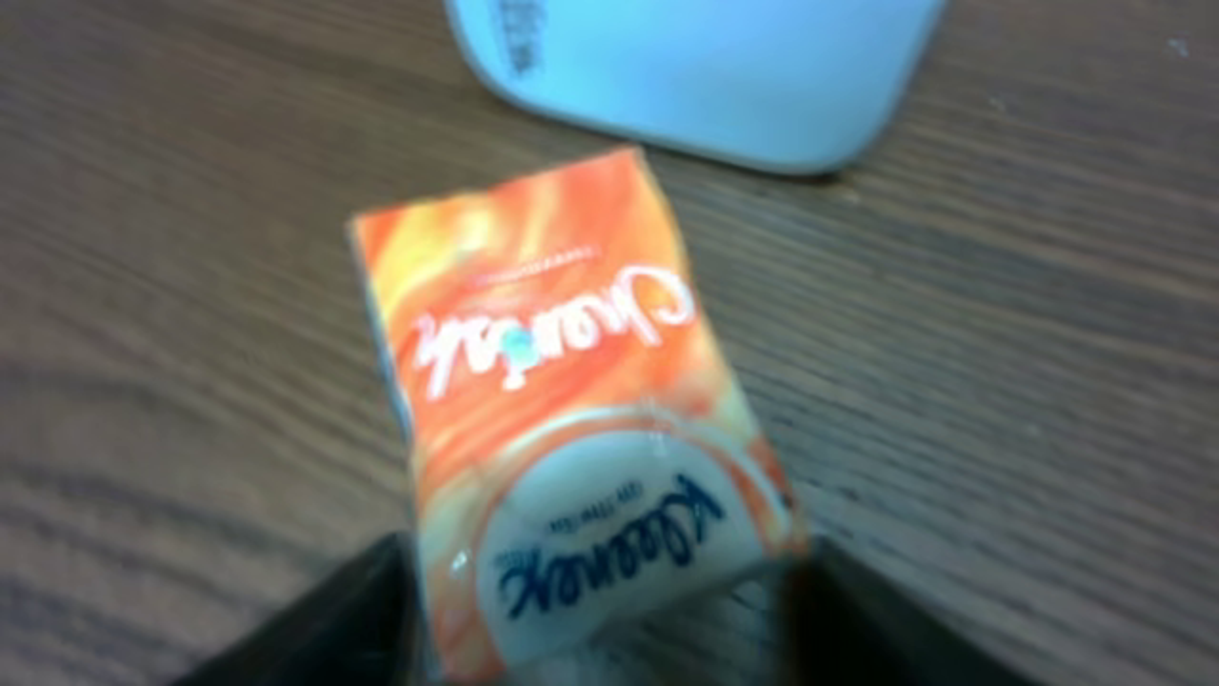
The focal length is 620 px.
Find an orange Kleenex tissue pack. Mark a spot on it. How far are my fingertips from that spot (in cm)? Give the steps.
Where the fingertips would meet: at (602, 567), depth ≈ 9.5 cm
Orange Kleenex tissue pack: at (602, 494), depth ≈ 8.1 cm
Ahead = object depth − fingertip depth = 8.1 − 9.5 = -1.4 cm
Right of the fingertips ≈ 0.0 cm
Down from the fingertips ≈ -1.5 cm
Distance = √(ahead² + right² + down²) = √((-1.4)² + 0.0² + (-1.5)²) = 2.1 cm
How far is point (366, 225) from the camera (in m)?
0.103
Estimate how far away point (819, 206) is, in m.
0.131
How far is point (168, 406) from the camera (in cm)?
12.5
